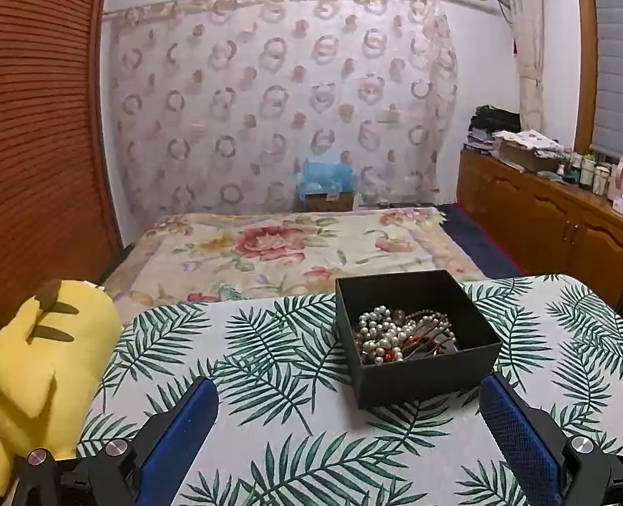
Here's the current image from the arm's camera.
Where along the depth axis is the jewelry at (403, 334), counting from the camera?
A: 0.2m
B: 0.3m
B: 0.3m

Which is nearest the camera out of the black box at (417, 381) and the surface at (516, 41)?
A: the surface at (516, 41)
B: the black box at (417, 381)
B: the black box at (417, 381)

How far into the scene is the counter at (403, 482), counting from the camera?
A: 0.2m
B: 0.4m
A: 0.2m

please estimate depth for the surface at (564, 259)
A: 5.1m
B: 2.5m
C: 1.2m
C: 1.2m

